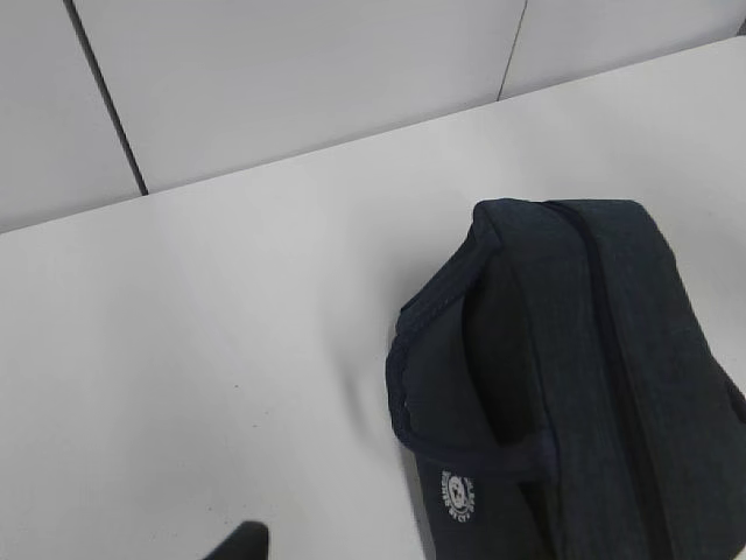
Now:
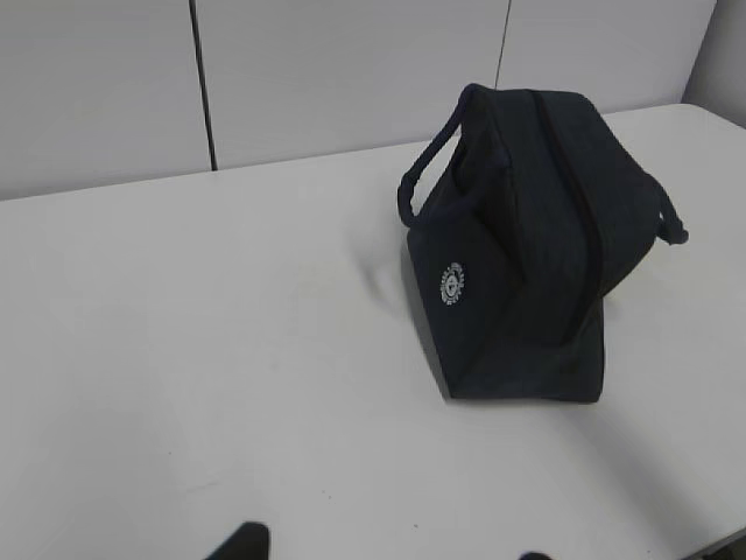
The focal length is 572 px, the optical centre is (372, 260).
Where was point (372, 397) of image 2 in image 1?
out of view
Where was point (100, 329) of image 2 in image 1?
[72, 544]
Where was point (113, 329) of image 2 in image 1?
[86, 543]
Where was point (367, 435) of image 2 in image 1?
out of view
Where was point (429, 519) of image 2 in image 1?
out of view
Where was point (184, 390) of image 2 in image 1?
out of view
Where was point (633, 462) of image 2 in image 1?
out of view
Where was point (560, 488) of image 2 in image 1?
out of view
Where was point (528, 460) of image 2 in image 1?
out of view
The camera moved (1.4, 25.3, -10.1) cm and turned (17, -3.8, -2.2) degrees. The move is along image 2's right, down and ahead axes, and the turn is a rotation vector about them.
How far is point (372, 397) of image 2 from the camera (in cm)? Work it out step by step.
In image 1: out of view, so can't triangulate
Depth by eye ≈ 40.6 cm
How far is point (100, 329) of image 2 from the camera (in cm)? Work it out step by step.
In image 1: (72, 544)
Lens distortion: small
With the camera's turn undone = (72, 544) rotated by (-17, 3.8, 2.2) degrees = (43, 769)
Parallax in y = 769 − 329 = 440 px
Pixels from centre = 769 − 260 = 509 px
Depth = (focal length × move down − pixels from centre × move ahead) / parallax = (572 × 25.3 − 509 × (-10.1)) / 440 = (14471.6 − (-5140.9)) / 440 = 19612.5 / 440 = 44.6 cm
